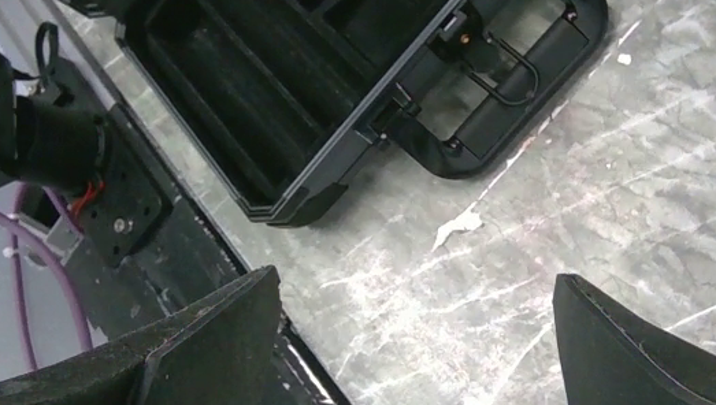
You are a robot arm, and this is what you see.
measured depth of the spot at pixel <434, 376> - 33.9 cm
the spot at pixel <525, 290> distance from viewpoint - 32.1 cm
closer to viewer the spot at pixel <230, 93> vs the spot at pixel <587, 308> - The spot at pixel <587, 308>
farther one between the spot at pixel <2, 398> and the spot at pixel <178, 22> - The spot at pixel <178, 22>
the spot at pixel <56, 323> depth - 50.5 cm
